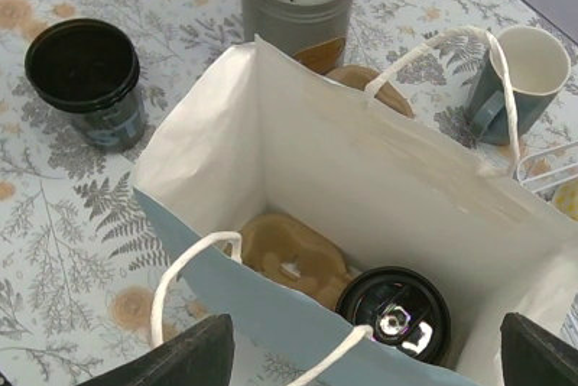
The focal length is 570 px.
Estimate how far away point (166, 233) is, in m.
0.310
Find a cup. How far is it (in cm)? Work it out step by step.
Location: (83, 61)
Edges: (64, 112), (132, 44)
Apparent size = √((132 − 64)² + (112 − 44)²) = 96 px
Physical size ≈ 8.4 cm
Distance from the camera = focal length × physical size / apparent size = 570 × 8.4 / 96 = 49.9 cm
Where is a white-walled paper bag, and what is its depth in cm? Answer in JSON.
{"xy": [265, 136], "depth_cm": 39.6}
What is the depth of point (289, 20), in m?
0.500
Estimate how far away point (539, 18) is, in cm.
71.7
